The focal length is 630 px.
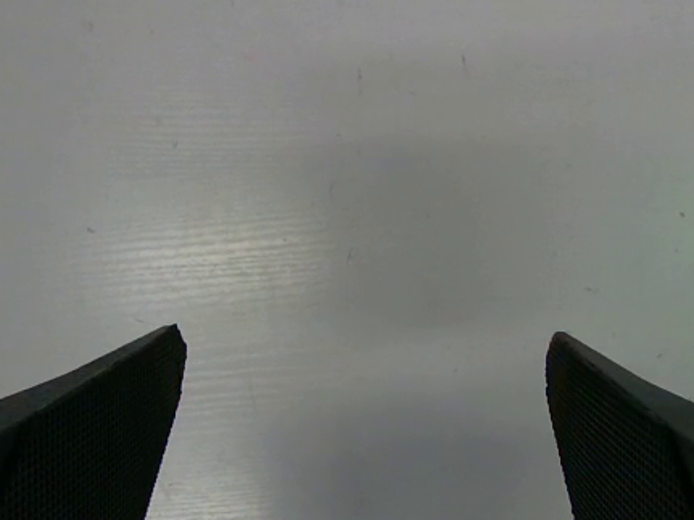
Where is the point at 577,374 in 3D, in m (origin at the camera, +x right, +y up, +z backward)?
(0.045, -0.022, -0.121)

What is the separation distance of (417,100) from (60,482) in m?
0.31

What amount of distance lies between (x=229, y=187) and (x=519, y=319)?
0.18 m

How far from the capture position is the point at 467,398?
351 millimetres

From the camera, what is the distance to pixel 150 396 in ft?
0.43

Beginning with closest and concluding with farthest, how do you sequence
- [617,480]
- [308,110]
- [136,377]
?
[617,480] → [136,377] → [308,110]

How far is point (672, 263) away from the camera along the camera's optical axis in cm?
36.8

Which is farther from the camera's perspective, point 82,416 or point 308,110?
point 308,110

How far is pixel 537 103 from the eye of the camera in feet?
1.23

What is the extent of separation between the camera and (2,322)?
1.115 ft

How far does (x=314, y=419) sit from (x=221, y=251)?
0.10 m

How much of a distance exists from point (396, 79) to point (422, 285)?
0.12 metres

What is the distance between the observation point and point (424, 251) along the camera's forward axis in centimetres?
35.9

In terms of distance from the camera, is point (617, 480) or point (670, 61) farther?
point (670, 61)

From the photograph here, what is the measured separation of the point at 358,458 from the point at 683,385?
0.20 metres

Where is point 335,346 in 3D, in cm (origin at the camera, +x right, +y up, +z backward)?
(-0.6, -4.8, -35.0)

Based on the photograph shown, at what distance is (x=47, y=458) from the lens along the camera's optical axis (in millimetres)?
94

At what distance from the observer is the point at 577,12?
38.2 cm

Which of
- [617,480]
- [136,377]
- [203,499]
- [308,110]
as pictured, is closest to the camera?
[617,480]

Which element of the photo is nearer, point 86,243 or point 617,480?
point 617,480

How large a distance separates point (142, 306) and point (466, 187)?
192 mm

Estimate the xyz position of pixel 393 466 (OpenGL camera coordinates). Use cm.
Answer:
(2.6, -11.4, -34.5)

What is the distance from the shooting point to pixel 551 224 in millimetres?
366
